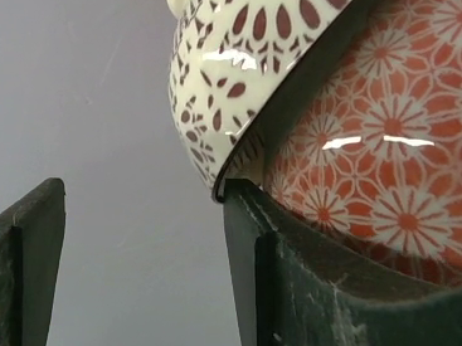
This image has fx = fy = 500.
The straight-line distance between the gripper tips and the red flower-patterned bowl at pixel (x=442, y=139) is 9 centimeters.
